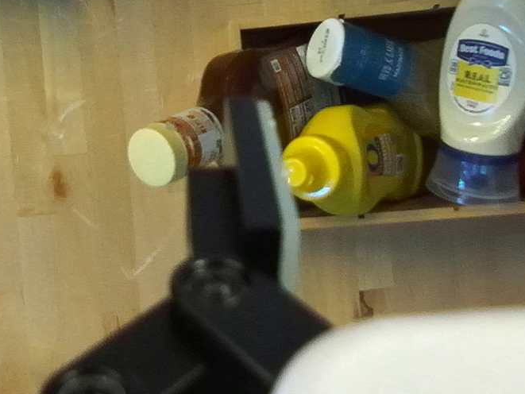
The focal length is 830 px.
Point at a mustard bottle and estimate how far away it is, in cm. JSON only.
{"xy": [353, 161], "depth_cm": 52.2}
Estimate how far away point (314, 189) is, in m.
0.50
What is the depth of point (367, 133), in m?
0.54
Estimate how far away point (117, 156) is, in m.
0.62
